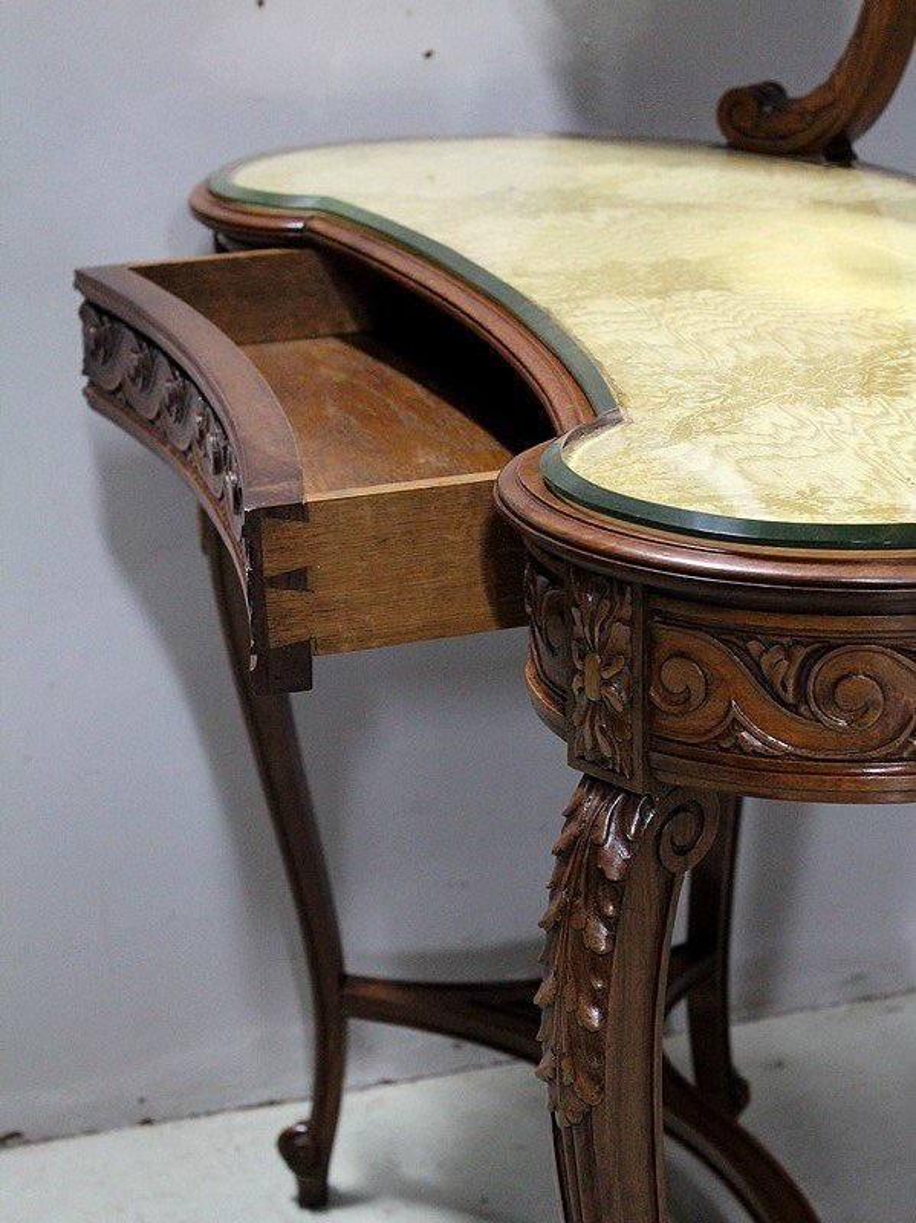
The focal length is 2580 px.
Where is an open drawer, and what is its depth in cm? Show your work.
Location: (324, 437)
Opposite edges: (104, 268), (522, 616)
Size in the image = sqrt((522 - 104)**2 + (616 - 268)**2) = 544 px
True size ~ 34.0 cm
Distance = focal length * true size / size in the image = 2580 * 34.0 / 544 = 161.2 cm
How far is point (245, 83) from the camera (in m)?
2.15
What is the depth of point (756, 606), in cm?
122.0
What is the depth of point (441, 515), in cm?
142.0
